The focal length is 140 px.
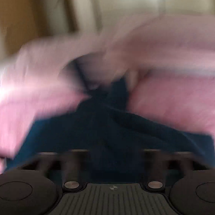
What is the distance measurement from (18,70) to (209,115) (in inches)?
34.01

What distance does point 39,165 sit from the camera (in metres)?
0.073

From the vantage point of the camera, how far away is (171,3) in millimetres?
1331

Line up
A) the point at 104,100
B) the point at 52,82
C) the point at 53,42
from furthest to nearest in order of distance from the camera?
the point at 53,42 > the point at 52,82 > the point at 104,100

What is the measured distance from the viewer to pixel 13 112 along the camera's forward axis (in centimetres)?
57.5

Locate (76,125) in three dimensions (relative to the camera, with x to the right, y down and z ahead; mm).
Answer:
(-92, 53, 409)

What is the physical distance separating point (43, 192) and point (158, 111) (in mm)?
407

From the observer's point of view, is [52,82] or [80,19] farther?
[80,19]

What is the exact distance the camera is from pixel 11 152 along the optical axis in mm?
377

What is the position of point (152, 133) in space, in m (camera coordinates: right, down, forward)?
(0.114, 0.065, 0.344)

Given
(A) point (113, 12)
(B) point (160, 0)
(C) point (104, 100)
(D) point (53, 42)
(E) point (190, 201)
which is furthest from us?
(A) point (113, 12)

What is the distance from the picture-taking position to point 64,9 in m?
2.259

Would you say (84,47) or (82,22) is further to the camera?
(82,22)

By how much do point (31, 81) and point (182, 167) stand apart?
689 mm

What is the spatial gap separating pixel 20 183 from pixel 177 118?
0.402 metres

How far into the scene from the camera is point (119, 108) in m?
0.437

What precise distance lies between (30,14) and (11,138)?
7.304 feet

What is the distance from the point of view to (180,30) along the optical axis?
0.472 metres

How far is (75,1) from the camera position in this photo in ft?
5.169

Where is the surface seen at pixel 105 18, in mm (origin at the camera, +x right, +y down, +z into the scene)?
(-36, -1220, 1699)

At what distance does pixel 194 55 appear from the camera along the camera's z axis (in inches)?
17.27

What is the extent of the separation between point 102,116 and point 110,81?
0.504ft

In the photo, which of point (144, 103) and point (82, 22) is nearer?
point (144, 103)
